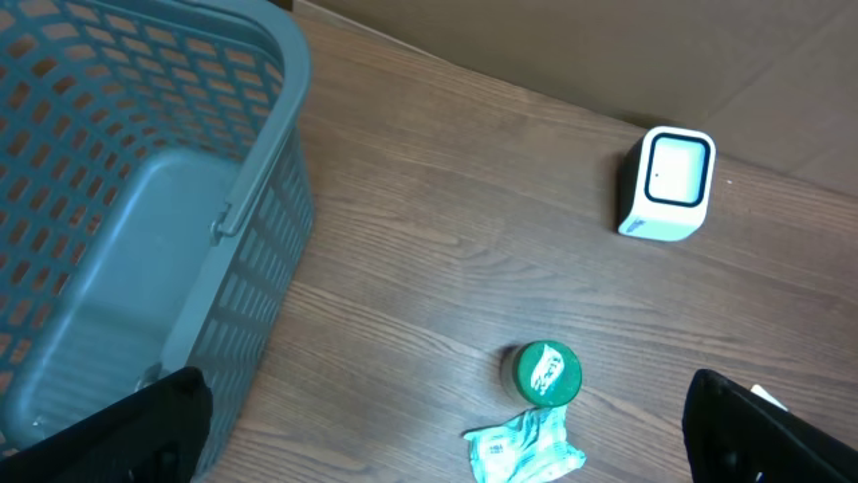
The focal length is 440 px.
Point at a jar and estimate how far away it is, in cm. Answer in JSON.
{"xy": [540, 368], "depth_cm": 43.5}
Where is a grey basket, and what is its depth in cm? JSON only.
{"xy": [156, 212], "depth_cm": 53.1}
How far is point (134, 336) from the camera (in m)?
0.49
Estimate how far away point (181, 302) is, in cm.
50.1
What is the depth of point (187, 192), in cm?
54.1
